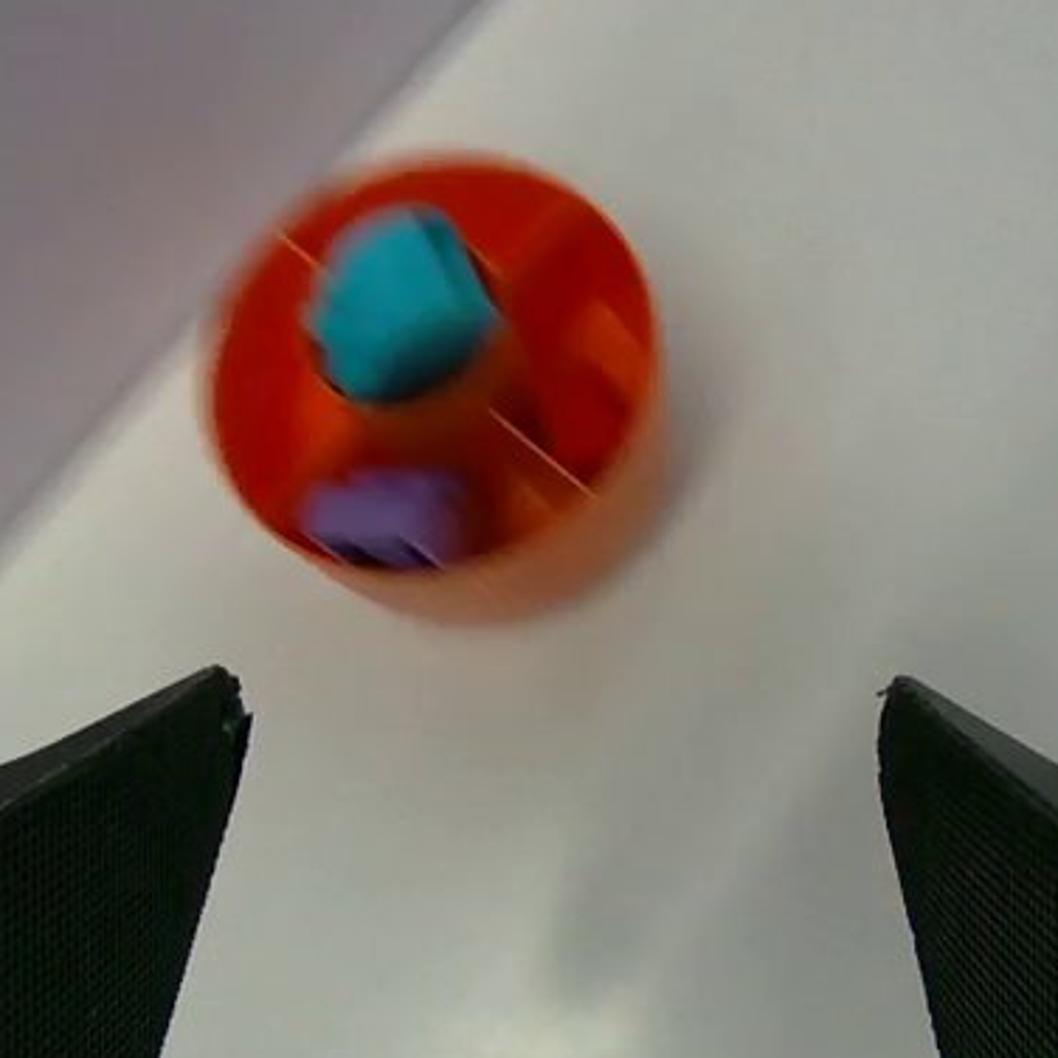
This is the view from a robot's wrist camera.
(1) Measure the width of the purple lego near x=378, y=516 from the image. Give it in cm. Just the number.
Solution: 3.0
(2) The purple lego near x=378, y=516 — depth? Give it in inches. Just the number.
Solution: 12.8
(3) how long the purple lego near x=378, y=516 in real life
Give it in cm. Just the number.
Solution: 5.0
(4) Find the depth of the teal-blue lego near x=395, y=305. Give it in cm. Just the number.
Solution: 29.7
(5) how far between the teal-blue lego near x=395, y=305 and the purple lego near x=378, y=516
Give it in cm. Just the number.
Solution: 6.3
